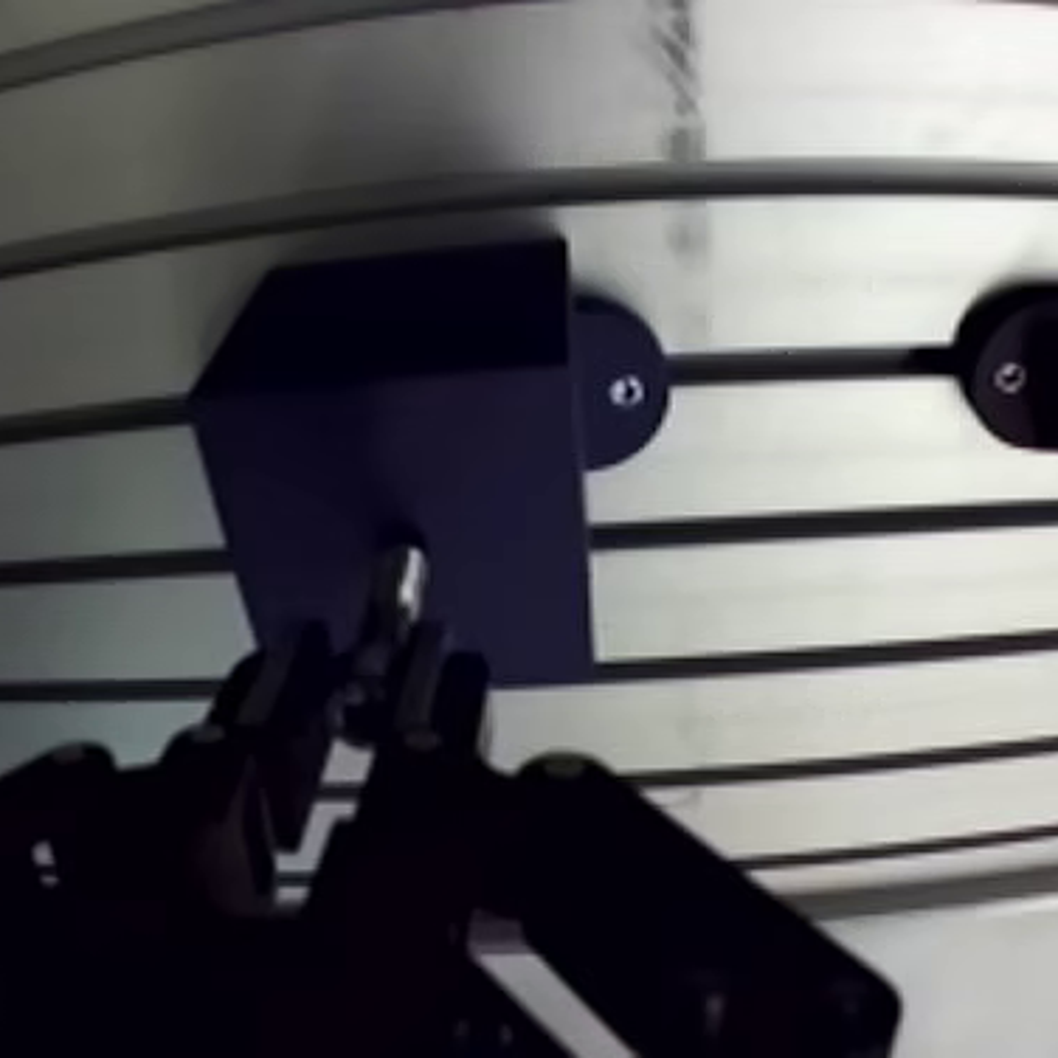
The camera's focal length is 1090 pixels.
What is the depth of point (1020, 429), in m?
0.263
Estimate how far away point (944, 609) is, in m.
0.314
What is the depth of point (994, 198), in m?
0.240
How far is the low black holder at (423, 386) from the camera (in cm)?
20.9
